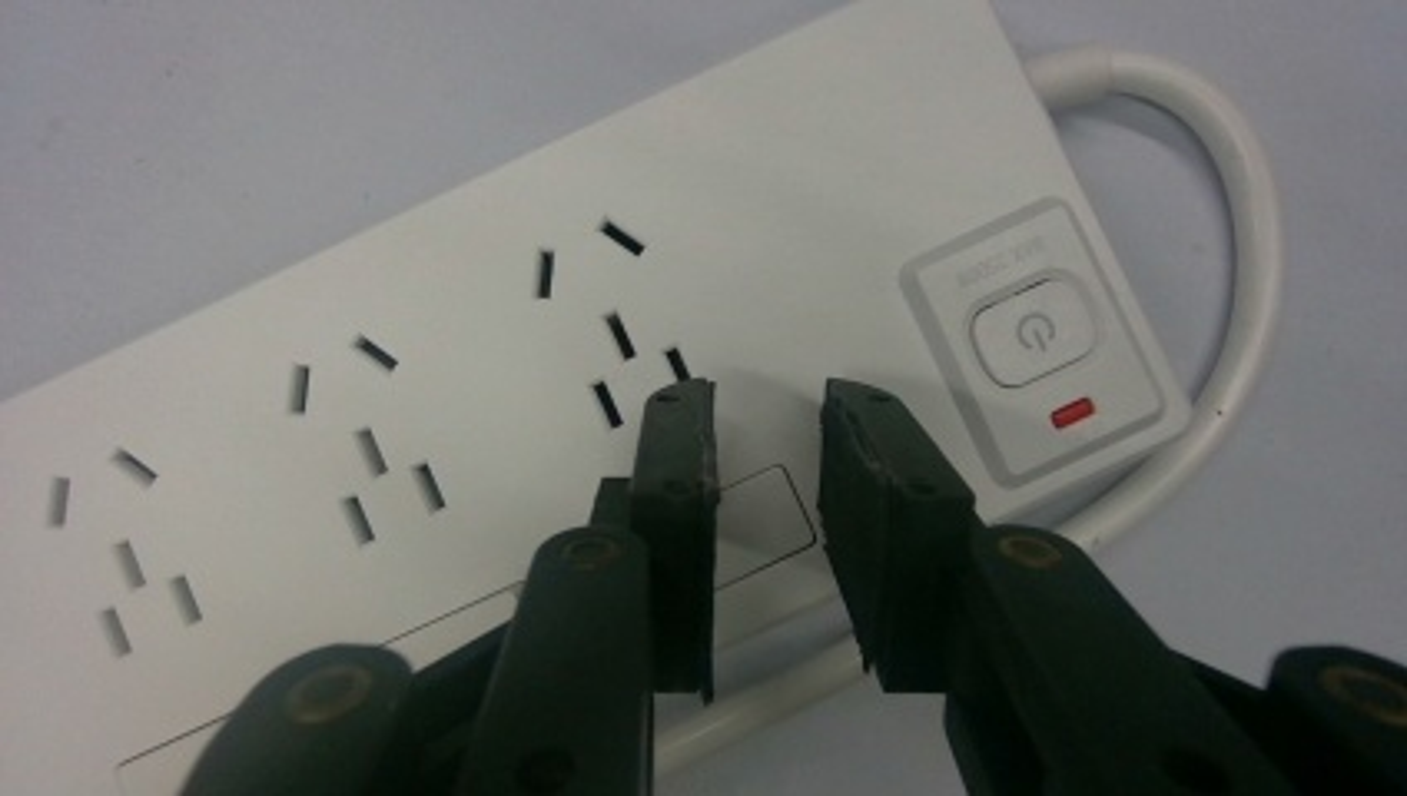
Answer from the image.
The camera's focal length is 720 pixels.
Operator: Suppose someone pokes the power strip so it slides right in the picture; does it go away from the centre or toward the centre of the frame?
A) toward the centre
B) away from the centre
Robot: A)
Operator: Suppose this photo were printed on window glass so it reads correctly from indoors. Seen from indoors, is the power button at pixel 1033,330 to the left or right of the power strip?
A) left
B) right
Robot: B)
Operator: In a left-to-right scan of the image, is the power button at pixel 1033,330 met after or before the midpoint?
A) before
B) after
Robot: B)
